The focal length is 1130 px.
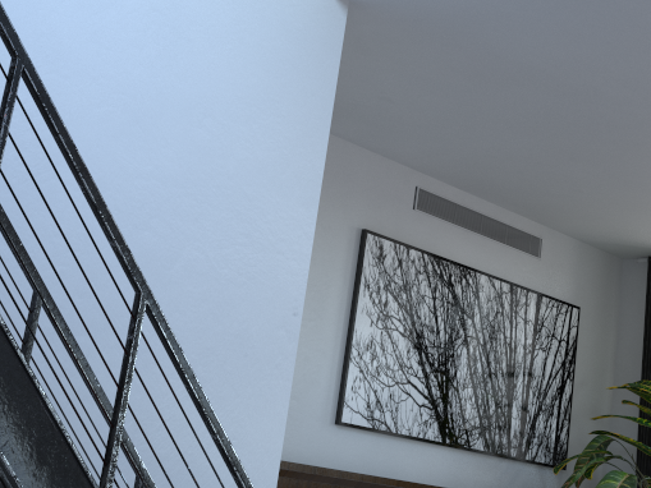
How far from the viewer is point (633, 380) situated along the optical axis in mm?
9590

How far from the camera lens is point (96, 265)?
163 inches

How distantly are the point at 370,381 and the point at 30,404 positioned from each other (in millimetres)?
4708

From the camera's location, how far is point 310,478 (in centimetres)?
711

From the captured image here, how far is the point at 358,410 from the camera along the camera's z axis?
746cm

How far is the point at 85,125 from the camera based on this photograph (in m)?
4.12

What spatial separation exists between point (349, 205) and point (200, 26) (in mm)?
3111

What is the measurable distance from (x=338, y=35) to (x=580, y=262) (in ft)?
16.0

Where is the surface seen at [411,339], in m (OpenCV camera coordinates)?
(0.58, 0.64, 7.85)

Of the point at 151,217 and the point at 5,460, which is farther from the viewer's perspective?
the point at 151,217

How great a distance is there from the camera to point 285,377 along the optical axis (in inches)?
190

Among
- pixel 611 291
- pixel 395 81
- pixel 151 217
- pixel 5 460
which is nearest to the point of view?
pixel 5 460

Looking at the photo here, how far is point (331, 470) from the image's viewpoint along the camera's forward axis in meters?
7.21

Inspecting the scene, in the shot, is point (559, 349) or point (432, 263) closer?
point (432, 263)

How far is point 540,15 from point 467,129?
72.9 inches

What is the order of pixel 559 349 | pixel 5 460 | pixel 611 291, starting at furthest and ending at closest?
pixel 611 291, pixel 559 349, pixel 5 460

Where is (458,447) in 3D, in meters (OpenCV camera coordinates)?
(0.92, 1.42, 8.18)

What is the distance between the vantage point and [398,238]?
7843 mm

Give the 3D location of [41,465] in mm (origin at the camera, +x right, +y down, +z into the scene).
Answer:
(-754, 588, 3014)

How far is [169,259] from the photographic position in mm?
4399

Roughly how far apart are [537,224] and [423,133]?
2271 mm

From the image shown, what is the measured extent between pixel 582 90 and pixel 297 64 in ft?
5.78

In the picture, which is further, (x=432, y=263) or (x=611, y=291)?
(x=611, y=291)
